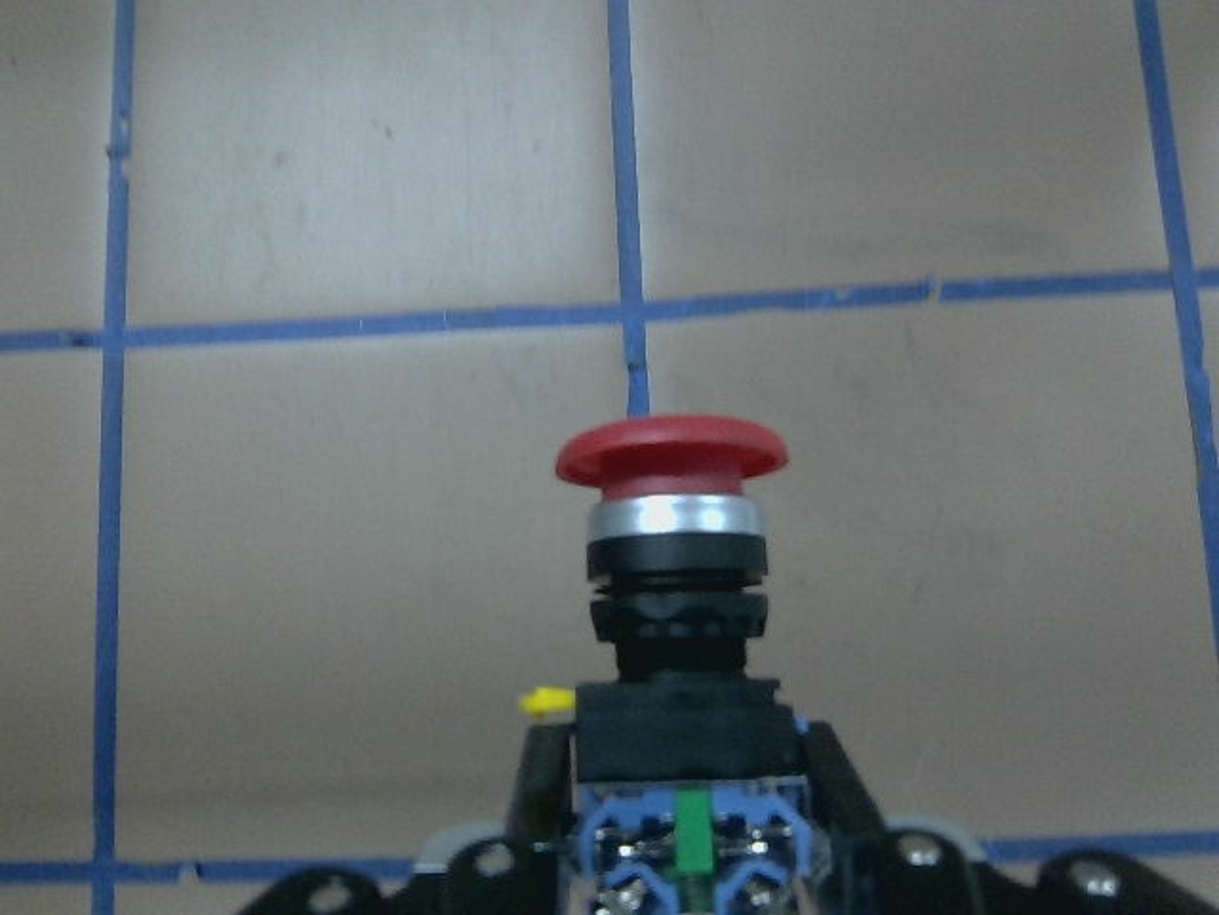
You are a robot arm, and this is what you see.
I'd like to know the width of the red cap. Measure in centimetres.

1.2 cm

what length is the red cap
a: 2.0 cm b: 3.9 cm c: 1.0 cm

b: 3.9 cm

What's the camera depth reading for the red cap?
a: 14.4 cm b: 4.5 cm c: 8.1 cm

a: 14.4 cm

